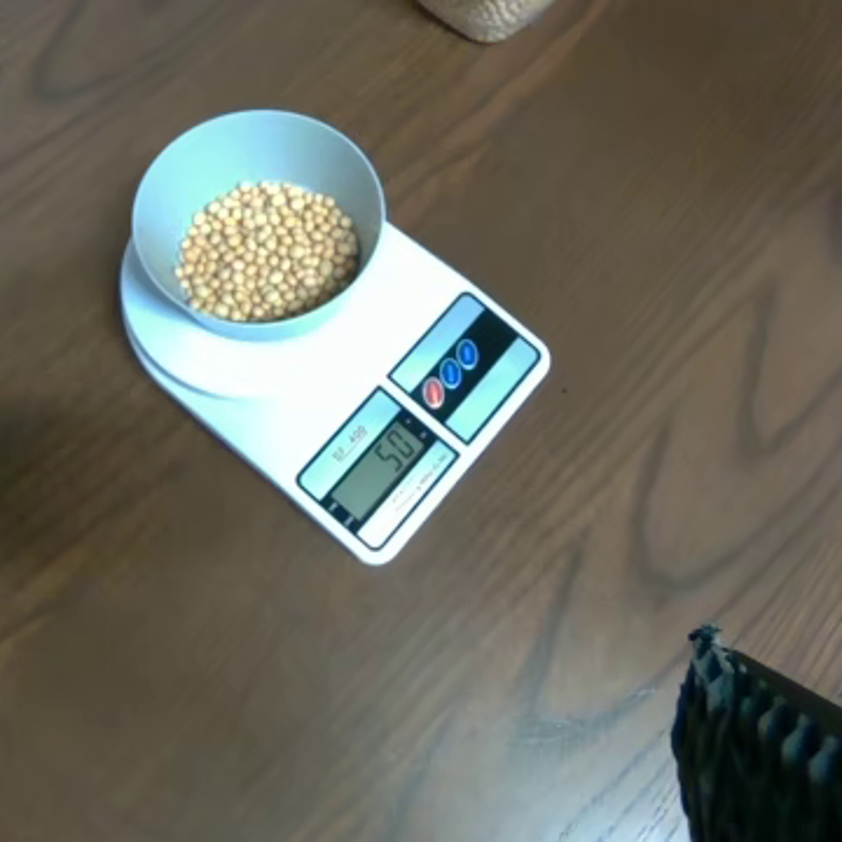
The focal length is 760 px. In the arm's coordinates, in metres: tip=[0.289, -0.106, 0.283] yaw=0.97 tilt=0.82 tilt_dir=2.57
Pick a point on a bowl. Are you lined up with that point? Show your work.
Bowl: at (253, 143)
Going straight down, the gripper lands at: (335, 705)
Gap right in the picture ≈ -0.044 m
Gap up in the picture ≈ 0.272 m
Picture right, in the arm's axes = (cos(yaw), sin(yaw)) = (cos(0.97), sin(0.97)) = (0.565, 0.825)
Picture up, in the arm's axes = (-sin(yaw), cos(yaw)) = (-0.825, 0.565)
Move = gap right · picture right + gap up · picture up = -0.044 · (0.565, 0.825) + 0.272 · (-0.825, 0.565) = (-0.249, 0.117) m
Target = tip + move = (0.289, -0.106) + (-0.249, 0.117) = (0.040, 0.011) m
Length of the move = √((-0.249)² + 0.117²) = 0.275 m
Lined up (within 0.02 m)? 0.275 ≥ 0.02, so no
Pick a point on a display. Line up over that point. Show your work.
Display: at (361, 489)
Going straight down, the gripper lands at: (335, 705)
Gap right in the picture ≈ 0.012 m
Gap up in the picture ≈ 0.103 m
Picture right, in the arm's axes = (cos(yaw), sin(yaw)) = (cos(0.97), sin(0.97)) = (0.565, 0.825)
Picture up, in the arm's axes = (-sin(yaw), cos(yaw)) = (-0.825, 0.565)
Move = gap right · picture right + gap up · picture up = 0.012 · (0.565, 0.825) + 0.103 · (-0.825, 0.565) = (-0.078, 0.068) m
Target = tip + move = (0.289, -0.106) + (-0.078, 0.068) = (0.211, -0.038) m
Length of the move = √((-0.078)² + 0.068²) = 0.103 m
Lined up to begin with (within 0.02 m)? 0.103 ≥ 0.02, so no
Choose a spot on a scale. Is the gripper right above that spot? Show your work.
Scale: at (361, 408)
Going straight down, the gripper lands at: (335, 705)
Gap right in the picture ≈ 0.012 m
Gap up in the picture ≈ 0.145 m
Picture right, in the arm's axes = (cos(yaw), sin(yaw)) = (cos(0.97), sin(0.97)) = (0.565, 0.825)
Picture up, in the arm's axes = (-sin(yaw), cos(yaw)) = (-0.825, 0.565)
Move = gap right · picture right + gap up · picture up = 0.012 · (0.565, 0.825) + 0.145 · (-0.825, 0.565) = (-0.113, 0.092) m
Target = tip + move = (0.289, -0.106) + (-0.113, 0.092) = (0.176, -0.014) m
Length of the move = √((-0.113)² + 0.092²) = 0.146 m
Lined up (within 0.02 m)? 0.146 ≥ 0.02, so no
